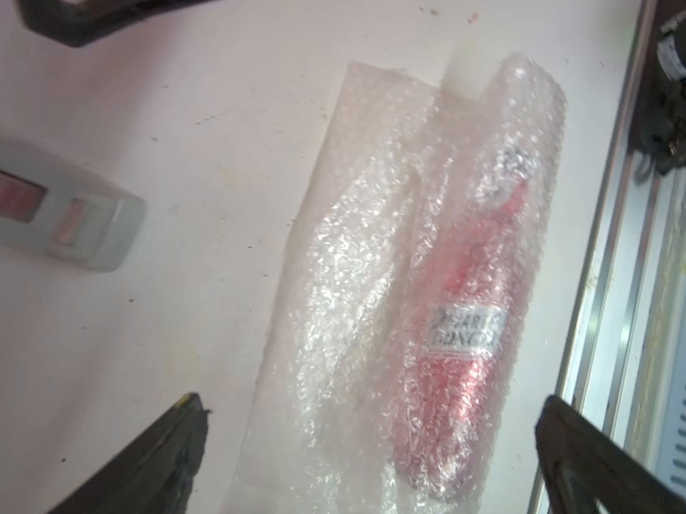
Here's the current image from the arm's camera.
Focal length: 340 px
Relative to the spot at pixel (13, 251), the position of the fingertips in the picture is lower.
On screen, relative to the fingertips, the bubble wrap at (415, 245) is higher.
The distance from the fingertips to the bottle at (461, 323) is 4.8 inches.
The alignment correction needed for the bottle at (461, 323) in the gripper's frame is 2.3 inches right and 2.1 inches down.
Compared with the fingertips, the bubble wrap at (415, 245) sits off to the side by 1.5 inches right.
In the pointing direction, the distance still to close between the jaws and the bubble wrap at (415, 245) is 5.9 inches.
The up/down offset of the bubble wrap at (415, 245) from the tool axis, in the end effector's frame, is 1.4 inches down.
